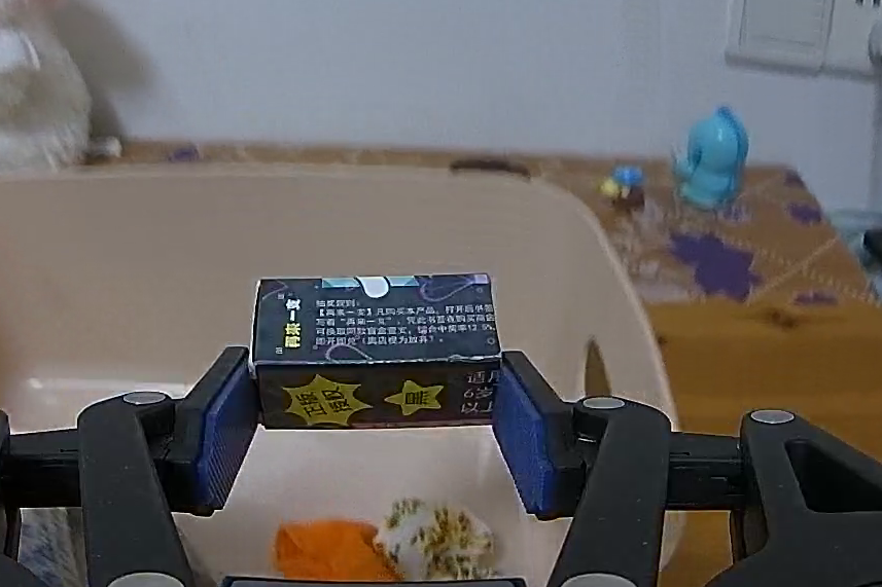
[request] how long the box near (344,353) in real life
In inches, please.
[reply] The longest side of the box near (344,353) is approximately 1.7in.
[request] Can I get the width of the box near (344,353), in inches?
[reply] The breadth of the box near (344,353) is about 1.1in.
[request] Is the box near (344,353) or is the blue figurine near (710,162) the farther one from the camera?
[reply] Between the box near (344,353) and the blue figurine near (710,162), the greater distance from the camera belongs to the blue figurine.
